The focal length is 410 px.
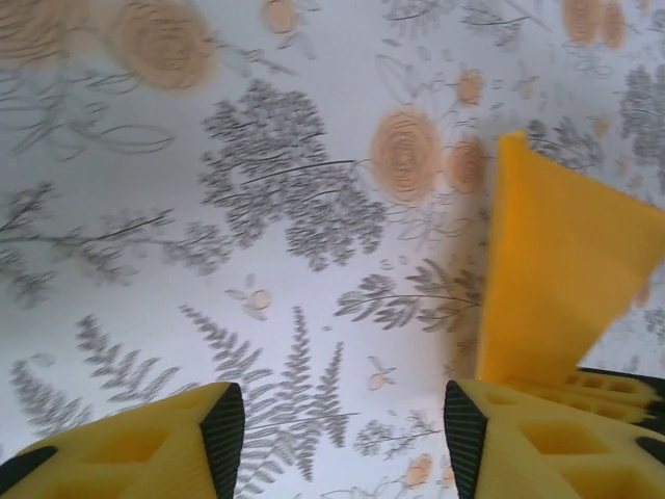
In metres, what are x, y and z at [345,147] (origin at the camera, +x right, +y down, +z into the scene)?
(0.004, -0.042, 0.165)

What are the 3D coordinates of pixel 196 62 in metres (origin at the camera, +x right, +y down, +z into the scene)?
(-0.045, -0.061, 0.130)

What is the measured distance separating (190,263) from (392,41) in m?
0.12

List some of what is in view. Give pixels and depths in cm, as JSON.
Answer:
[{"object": "paper plane", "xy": [556, 270], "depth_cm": 18.1}]

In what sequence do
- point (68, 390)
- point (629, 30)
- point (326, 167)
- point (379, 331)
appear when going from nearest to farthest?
1. point (68, 390)
2. point (326, 167)
3. point (379, 331)
4. point (629, 30)

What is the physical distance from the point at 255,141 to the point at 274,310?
6.3 centimetres

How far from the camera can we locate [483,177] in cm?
21.4

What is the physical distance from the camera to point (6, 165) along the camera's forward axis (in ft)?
0.35

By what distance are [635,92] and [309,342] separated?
312 mm

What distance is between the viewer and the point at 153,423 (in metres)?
0.07

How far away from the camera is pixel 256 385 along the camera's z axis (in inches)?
6.09

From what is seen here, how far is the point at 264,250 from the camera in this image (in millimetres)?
150

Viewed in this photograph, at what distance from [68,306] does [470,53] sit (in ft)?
0.66

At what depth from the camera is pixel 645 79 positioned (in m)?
0.31

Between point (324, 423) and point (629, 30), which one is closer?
point (324, 423)

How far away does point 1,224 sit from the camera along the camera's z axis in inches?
4.24

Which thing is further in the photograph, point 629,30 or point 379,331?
point 629,30

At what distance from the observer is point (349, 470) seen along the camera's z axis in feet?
0.61
